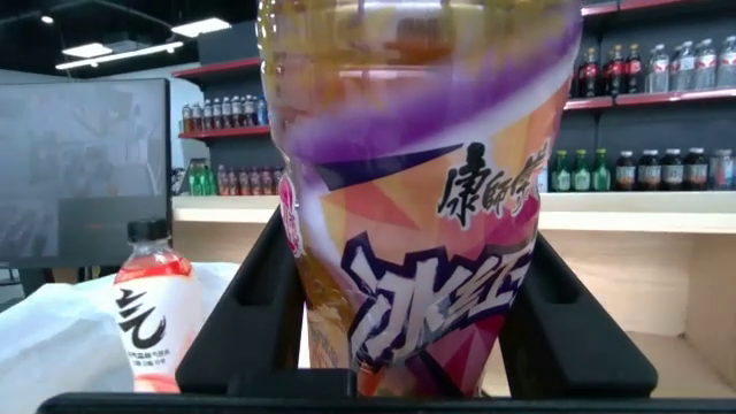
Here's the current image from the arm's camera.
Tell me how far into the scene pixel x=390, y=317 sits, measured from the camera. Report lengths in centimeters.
Pixel x=390, y=317 sits about 7.6 centimeters away.
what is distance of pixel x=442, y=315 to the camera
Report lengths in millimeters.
Maybe 78 millimeters.
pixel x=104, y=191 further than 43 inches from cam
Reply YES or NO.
NO
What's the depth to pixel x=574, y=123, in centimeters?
About 169.9 centimeters.
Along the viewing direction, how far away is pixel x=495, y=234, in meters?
It's roughly 0.070 meters from the lens.
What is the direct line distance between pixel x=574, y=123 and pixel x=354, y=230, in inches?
The distance is about 75.7 inches.
